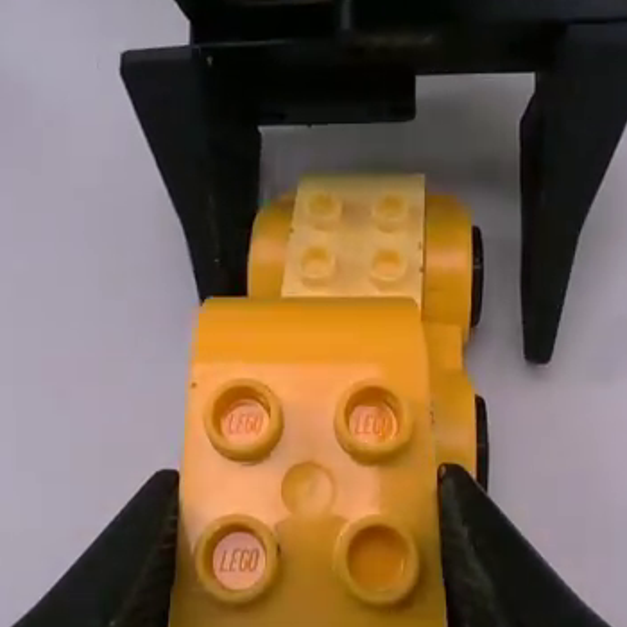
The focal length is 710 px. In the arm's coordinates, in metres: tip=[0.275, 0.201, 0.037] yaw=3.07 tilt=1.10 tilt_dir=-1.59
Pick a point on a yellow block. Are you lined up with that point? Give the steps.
Yellow block: pixel (307, 486)
Where the gripper would land if lowered vertically: (306, 507)
Gap right in the image ≈ 0.001 m
Gap up in the image ≈ -0.001 m
Image right, in the arm's axes = (cos(yaw), sin(yaw)) = (cos(3.07), sin(3.07)) = (-0.997, 0.072)
Image up, in the arm's axes = (-sin(yaw), cos(yaw)) = (-0.072, -0.997)
Move = gap right × image right + gap up × image up = 0.001 × (-0.997, 0.072) + (-0.001) × (-0.072, -0.997) = (-0.001, 0.001) m
New position = tip + move = (0.275, 0.201) + (-0.001, 0.001) = (0.274, 0.202) m
Length of the move = √((-0.001)² + 0.001²) = 0.001 m
Lined up (within 0.02 m)? 0.001 < 0.02, so yes
